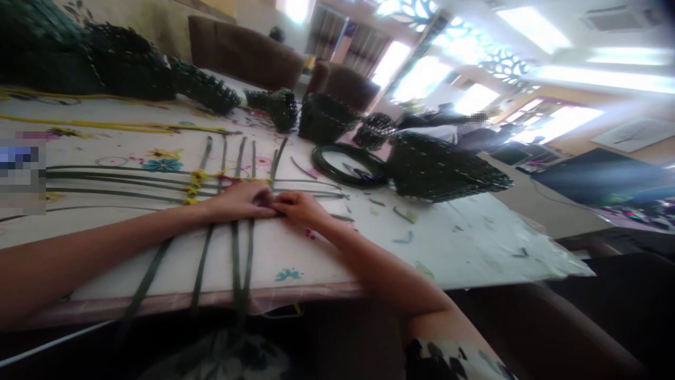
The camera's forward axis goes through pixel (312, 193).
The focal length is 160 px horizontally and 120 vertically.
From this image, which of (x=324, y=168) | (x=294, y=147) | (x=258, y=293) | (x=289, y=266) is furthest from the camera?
(x=294, y=147)

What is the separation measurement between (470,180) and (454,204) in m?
0.299

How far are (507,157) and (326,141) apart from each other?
2.559 metres

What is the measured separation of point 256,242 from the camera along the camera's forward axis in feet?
0.867

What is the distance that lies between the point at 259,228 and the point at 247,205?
0.199ft

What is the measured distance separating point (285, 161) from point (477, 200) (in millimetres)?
857

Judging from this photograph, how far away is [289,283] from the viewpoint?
0.239 metres

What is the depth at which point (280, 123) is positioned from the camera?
0.601m

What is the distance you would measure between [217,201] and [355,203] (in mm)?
324

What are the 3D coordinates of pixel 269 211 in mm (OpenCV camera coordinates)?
(-78, 44, 301)

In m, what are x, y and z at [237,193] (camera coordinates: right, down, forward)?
(-0.119, 0.001, 0.263)

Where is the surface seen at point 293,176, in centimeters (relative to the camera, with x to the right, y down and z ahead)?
(-4.8, -5.8, 42.9)

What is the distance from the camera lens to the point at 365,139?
75.5cm

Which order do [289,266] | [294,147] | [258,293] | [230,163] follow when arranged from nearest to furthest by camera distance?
[258,293], [289,266], [230,163], [294,147]

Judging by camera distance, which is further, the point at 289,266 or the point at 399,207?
the point at 399,207

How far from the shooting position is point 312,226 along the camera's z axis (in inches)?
10.51

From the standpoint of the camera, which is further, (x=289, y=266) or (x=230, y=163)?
(x=230, y=163)

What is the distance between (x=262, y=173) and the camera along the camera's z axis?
405 millimetres

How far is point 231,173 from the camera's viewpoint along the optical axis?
0.380 metres

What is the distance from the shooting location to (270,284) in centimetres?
23.1

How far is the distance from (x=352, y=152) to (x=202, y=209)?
56.1 centimetres

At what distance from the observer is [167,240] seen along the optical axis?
223 mm
